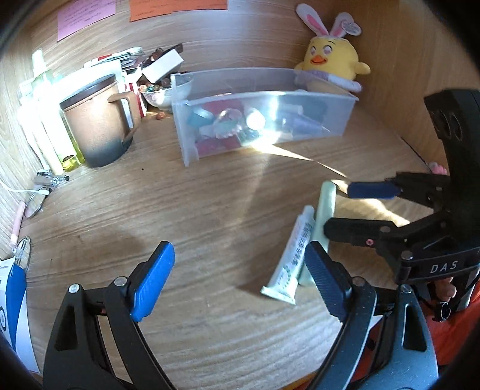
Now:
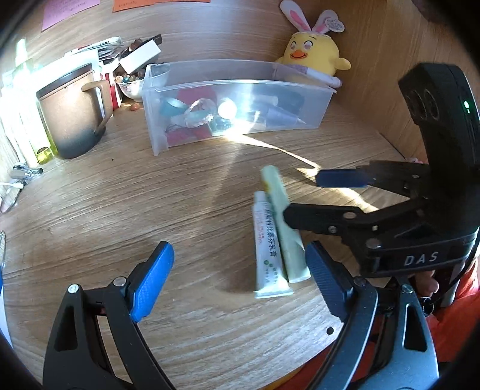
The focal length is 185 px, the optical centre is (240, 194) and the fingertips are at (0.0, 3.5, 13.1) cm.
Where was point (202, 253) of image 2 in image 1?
[236, 262]
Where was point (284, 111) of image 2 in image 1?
[309, 120]
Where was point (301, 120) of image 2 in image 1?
[326, 128]
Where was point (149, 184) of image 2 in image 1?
[181, 195]
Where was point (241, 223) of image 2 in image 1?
[273, 232]
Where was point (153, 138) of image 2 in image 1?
[184, 148]
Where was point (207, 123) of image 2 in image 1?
[236, 133]
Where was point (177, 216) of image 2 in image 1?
[210, 226]
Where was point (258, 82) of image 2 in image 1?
[284, 94]
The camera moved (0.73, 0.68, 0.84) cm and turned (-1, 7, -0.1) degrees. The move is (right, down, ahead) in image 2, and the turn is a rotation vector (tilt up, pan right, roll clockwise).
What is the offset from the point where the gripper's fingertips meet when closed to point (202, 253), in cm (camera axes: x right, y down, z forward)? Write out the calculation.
In image 1: (236, 262)
Lens distortion: too large to triangulate
Depth ≈ 12.6 cm
Right of the camera ≈ -2.7 cm
Down from the camera ≈ 4.2 cm
Offset = (right, down, depth) - fingertips = (-2.7, 4.2, 12.6) - (0.0, 3.5, 13.1) = (-2.7, 0.7, -0.5) cm
Is that point where the fingertips would close? maybe
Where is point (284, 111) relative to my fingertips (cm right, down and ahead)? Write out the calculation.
In image 1: (309, 120)
Lens distortion: too large to triangulate
Depth ≈ 22.1 cm
Right of the camera ≈ 5.8 cm
Down from the camera ≈ -10.9 cm
Offset = (right, down, depth) - fingertips = (5.8, -10.9, 22.1) - (0.0, 3.5, 13.1) = (5.8, -14.4, 9.0) cm
Is that point where the fingertips would close? no
